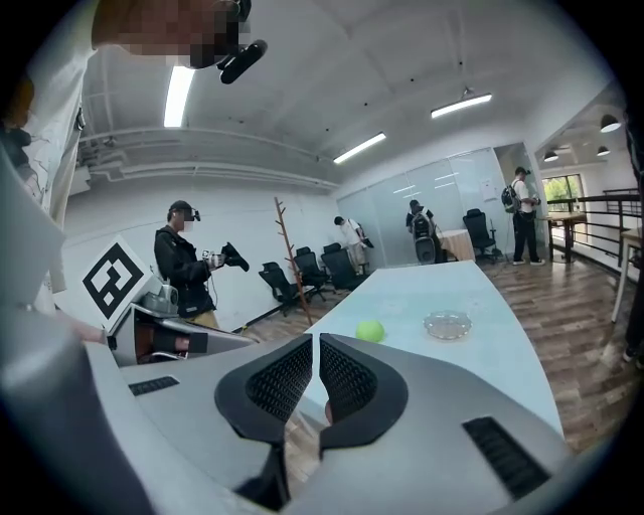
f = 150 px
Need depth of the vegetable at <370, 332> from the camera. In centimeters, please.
45.4 centimeters
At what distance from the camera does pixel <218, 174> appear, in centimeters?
207.3 centimeters
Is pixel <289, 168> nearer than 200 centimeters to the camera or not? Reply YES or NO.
NO
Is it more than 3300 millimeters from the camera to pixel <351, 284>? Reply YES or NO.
NO
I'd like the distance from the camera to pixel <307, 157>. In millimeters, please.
3386 millimeters
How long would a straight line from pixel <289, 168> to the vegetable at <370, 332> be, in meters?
3.842 meters
